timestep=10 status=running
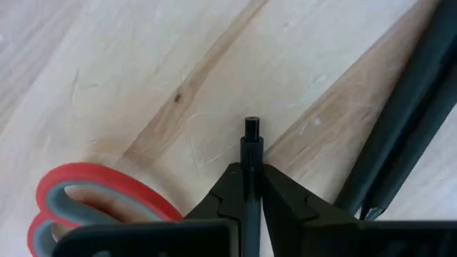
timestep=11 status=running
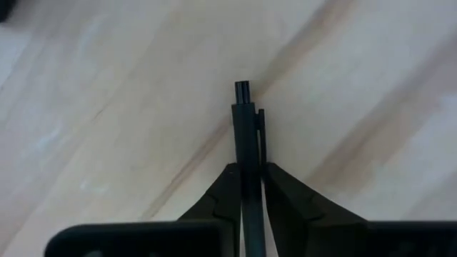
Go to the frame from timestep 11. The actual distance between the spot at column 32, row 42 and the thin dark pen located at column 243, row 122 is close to 9.4 centimeters.
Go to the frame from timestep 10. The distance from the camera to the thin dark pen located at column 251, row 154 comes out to 9.4 centimeters.
